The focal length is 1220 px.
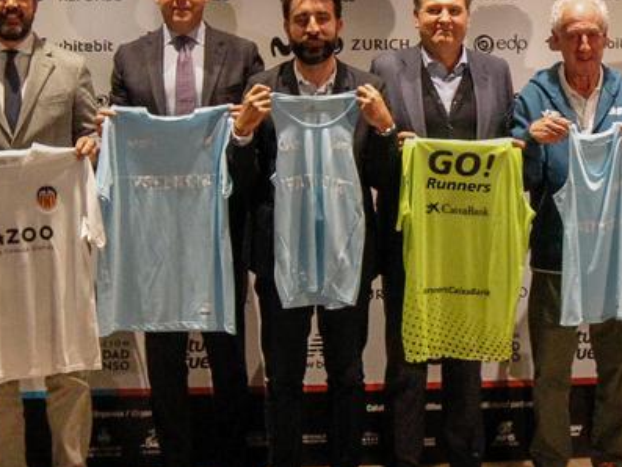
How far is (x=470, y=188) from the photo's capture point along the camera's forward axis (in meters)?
4.34

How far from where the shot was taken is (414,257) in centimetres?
436

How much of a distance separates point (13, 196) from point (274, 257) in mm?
980

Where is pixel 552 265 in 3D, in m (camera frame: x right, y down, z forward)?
(0.91, 0.12, 4.59)

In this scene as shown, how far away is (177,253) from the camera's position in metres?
4.48

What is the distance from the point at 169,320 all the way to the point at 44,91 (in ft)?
3.20

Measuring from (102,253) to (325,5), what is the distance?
1218mm

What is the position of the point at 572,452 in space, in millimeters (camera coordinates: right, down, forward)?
(1166, 971, 5412)

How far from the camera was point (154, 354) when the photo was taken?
4.64 meters

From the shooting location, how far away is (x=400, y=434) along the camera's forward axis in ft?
15.1

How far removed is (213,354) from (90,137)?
96cm

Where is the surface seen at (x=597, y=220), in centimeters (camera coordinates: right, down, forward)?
(105, -5, 445)

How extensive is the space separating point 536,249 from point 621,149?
0.50 m

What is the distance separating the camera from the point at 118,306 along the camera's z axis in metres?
4.49

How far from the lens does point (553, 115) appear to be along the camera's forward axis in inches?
171

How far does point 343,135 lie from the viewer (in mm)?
4302

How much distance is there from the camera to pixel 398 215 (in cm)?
441

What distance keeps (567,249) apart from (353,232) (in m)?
0.80
